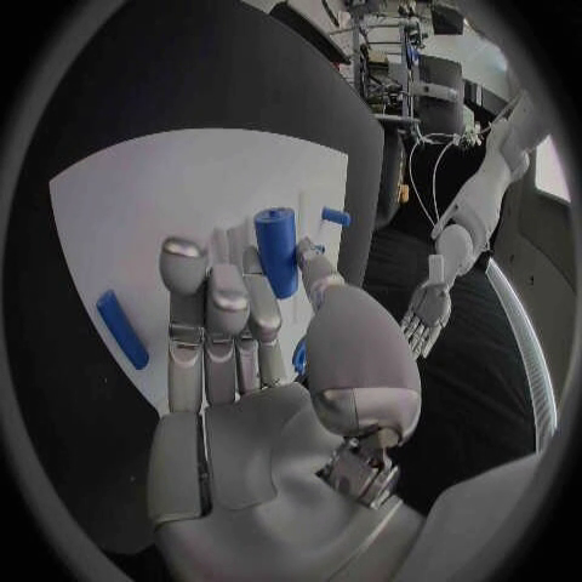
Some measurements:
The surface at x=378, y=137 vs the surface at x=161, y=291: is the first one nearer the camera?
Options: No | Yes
No
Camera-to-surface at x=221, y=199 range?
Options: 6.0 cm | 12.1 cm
12.1 cm
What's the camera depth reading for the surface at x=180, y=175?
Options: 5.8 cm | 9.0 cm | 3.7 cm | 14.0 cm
9.0 cm
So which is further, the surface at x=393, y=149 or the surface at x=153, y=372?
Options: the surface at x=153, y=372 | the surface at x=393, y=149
the surface at x=393, y=149
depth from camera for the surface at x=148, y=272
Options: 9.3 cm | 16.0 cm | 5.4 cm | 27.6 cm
9.3 cm
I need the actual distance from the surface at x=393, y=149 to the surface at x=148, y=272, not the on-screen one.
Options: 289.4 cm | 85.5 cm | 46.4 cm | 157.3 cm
157.3 cm
